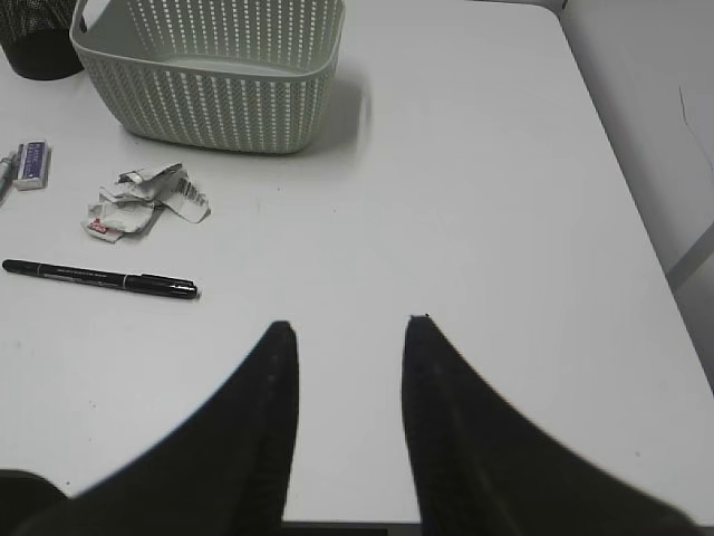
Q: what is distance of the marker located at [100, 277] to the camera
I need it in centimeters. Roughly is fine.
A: Close to 38 cm.
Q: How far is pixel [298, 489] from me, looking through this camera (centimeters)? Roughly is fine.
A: The depth is 31 cm.
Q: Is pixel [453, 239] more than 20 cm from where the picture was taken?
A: Yep.
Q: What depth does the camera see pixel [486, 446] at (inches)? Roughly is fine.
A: The depth is 3 in.
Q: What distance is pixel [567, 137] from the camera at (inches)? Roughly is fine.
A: Roughly 20 in from the viewpoint.
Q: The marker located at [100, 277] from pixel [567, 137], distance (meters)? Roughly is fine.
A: 0.41 m
